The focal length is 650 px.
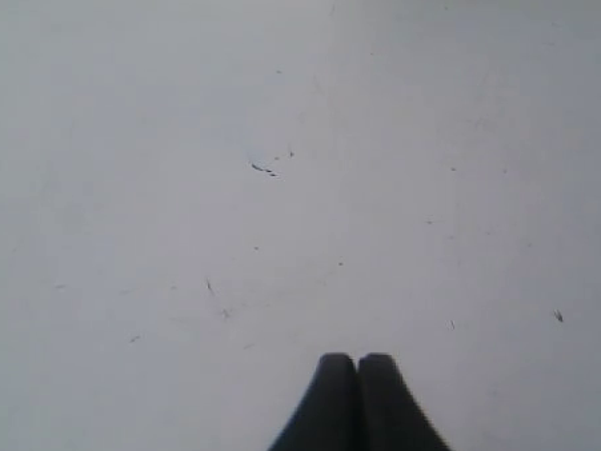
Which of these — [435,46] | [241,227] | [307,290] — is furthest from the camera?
[435,46]

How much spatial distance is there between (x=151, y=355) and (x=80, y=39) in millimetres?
229

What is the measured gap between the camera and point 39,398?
0.847 ft

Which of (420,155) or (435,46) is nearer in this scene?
(420,155)

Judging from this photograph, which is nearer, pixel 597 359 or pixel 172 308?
pixel 597 359

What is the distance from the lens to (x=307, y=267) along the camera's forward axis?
283 mm

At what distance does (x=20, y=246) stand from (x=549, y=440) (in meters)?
0.238

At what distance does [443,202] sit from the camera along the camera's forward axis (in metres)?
0.300

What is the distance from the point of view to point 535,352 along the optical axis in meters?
0.248

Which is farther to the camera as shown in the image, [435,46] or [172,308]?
[435,46]

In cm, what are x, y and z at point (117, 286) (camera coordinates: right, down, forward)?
(-7.8, 2.6, 28.7)

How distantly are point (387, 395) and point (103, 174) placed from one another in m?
0.263

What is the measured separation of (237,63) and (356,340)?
0.630ft

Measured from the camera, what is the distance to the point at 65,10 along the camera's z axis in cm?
43.0

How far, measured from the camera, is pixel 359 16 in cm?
39.8

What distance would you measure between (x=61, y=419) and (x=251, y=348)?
0.073 m

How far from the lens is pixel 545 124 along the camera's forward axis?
32.5 cm

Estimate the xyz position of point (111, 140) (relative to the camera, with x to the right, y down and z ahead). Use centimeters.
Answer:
(-9.7, -4.4, 34.7)

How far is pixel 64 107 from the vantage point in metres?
0.368

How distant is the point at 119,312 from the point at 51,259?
46 mm

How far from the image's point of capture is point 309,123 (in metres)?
0.341

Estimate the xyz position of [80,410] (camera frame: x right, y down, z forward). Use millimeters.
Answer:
(-82, 69, 253)

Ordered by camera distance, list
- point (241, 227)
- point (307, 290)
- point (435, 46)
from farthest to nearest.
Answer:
point (435, 46), point (241, 227), point (307, 290)
